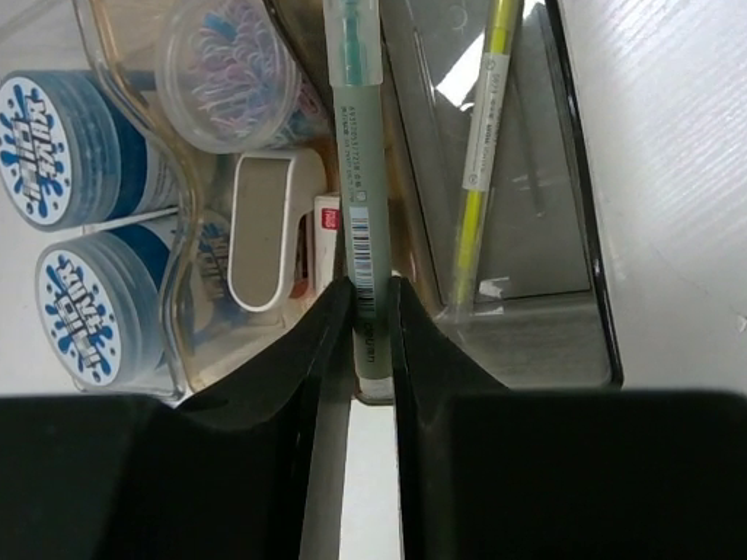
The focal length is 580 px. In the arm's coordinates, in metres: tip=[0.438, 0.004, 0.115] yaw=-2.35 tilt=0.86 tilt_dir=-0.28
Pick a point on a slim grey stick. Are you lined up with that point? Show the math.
Slim grey stick: pixel (360, 125)
Going straight down, the gripper lands at: (484, 238)
Gap right in the image ≈ 0.003 m
Gap up in the image ≈ 0.042 m
Image right, in the arm's axes = (cos(yaw), sin(yaw)) = (cos(-2.35), sin(-2.35)) = (-0.703, -0.711)
Image up, in the arm's axes = (-sin(yaw), cos(yaw)) = (0.711, -0.703)
Move = gap right * image right + gap up * image up = 0.003 * (-0.703, -0.711) + 0.042 * (0.711, -0.703) = (0.028, -0.032) m
New position = tip + move = (0.438, 0.004) + (0.028, -0.032) = (0.466, -0.028) m
Length of the move = sqrt(0.028^2 + (-0.032)^2) = 0.043 m
Lined up (within 0.02 m)? 0.043 >= 0.02, so no
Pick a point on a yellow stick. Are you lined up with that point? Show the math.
Yellow stick: pixel (487, 125)
Going straight down, the gripper lands at: (484, 238)
Gap right in the image ≈ 0.000 m
Gap up in the image ≈ 0.042 m
Image right, in the arm's axes = (cos(yaw), sin(yaw)) = (cos(-2.35), sin(-2.35)) = (-0.703, -0.711)
Image up, in the arm's axes = (-sin(yaw), cos(yaw)) = (0.711, -0.703)
Move = gap right * image right + gap up * image up = 0.000 * (-0.703, -0.711) + 0.042 * (0.711, -0.703) = (0.030, -0.030) m
New position = tip + move = (0.438, 0.004) + (0.030, -0.030) = (0.468, -0.026) m
Length of the move = sqrt(0.030^2 + (-0.030)^2) = 0.042 m
Lined up (within 0.02 m)? 0.042 >= 0.02, so no
